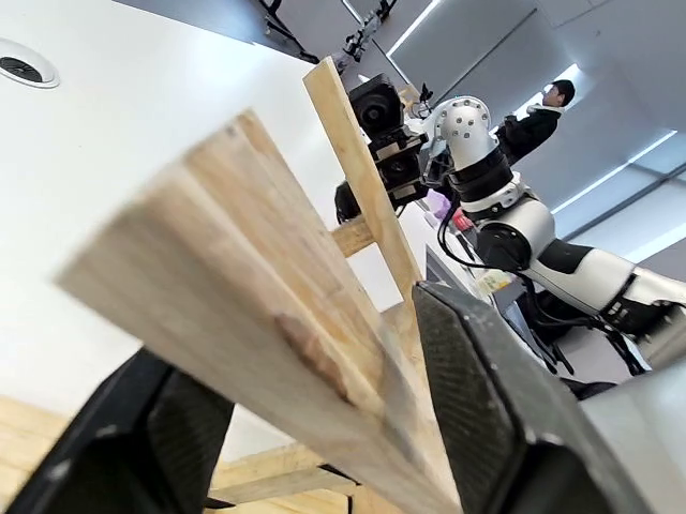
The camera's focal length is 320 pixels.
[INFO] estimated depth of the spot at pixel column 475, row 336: 6.3 cm
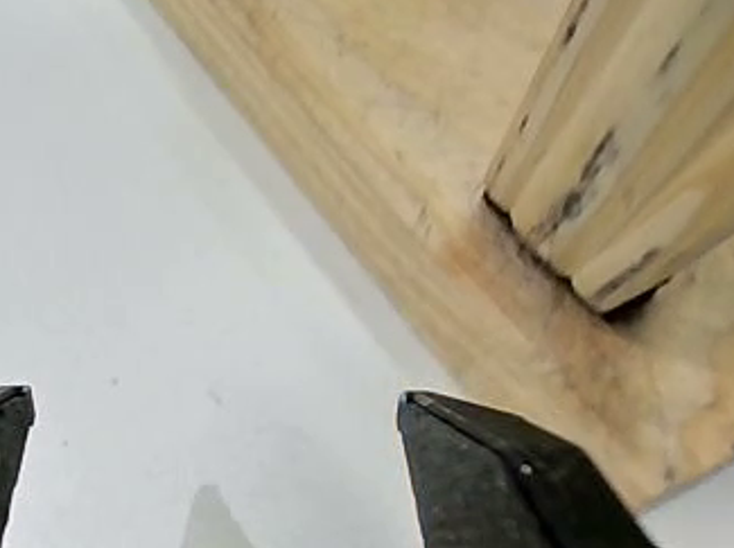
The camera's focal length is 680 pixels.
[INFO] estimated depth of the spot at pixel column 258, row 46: 19.4 cm
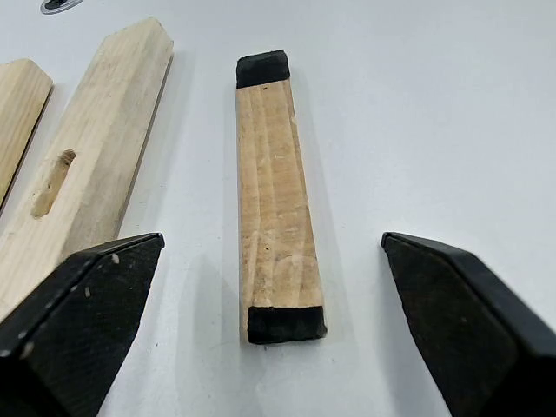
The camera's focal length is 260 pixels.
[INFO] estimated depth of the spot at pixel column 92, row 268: 6.4 cm
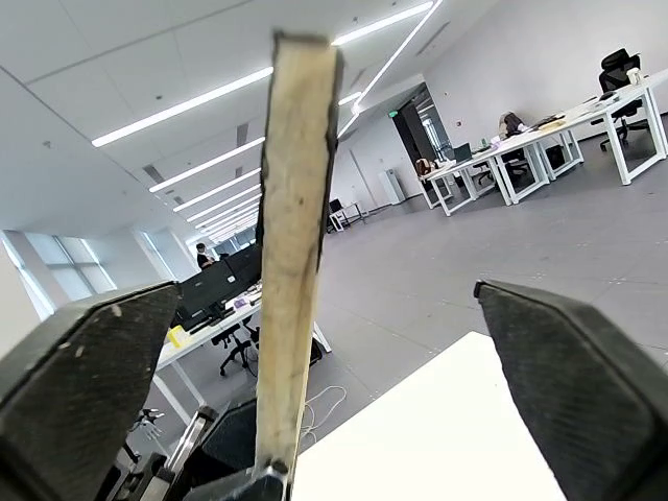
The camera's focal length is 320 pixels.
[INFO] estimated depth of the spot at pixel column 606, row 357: 5.3 cm
